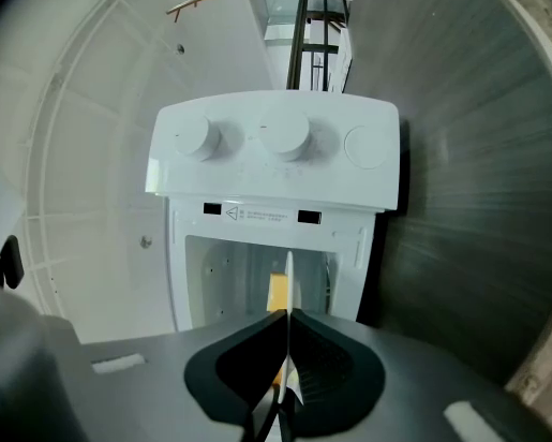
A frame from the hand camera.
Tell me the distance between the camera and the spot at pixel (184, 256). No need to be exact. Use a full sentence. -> Relative to the camera, the spot at pixel (184, 256) sits at a depth of 180 millimetres.
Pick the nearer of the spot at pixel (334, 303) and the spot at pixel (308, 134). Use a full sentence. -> Between the spot at pixel (334, 303) and the spot at pixel (308, 134), the lens is nearest to the spot at pixel (308, 134).
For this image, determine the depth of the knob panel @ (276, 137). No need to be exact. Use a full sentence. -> From the viewpoint of this photo, the knob panel @ (276, 137) is 104 millimetres away.
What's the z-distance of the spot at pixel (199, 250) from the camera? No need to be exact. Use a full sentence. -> In camera coordinates, the spot at pixel (199, 250) has a depth of 209 millimetres.
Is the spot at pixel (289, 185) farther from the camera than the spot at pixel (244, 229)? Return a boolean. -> false
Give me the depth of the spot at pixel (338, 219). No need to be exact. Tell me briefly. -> The depth of the spot at pixel (338, 219) is 147 millimetres.
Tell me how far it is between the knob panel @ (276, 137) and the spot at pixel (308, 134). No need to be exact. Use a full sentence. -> Going straight from the knob panel @ (276, 137) to the spot at pixel (308, 134) covers 22 millimetres.
